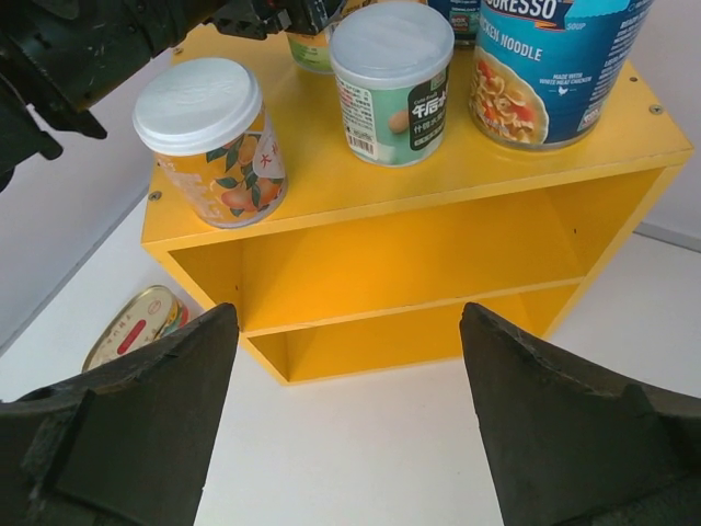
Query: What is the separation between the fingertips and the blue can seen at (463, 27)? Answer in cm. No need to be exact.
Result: 27 centimetres.
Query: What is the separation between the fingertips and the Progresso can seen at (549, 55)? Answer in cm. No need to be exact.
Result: 17 centimetres.
